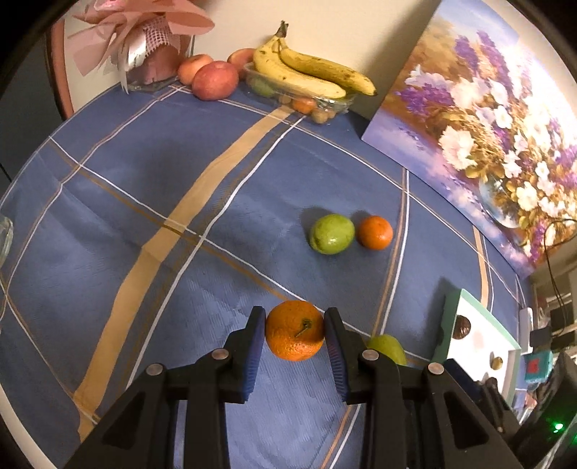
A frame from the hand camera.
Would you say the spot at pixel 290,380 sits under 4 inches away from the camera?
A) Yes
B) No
B
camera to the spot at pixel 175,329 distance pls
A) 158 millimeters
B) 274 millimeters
A
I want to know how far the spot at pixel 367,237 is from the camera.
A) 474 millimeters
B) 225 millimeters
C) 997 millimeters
B
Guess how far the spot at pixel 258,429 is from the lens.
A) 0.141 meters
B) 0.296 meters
A
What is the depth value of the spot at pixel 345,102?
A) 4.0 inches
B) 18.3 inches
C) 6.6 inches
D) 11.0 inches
D
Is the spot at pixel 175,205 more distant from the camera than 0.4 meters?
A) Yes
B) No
B
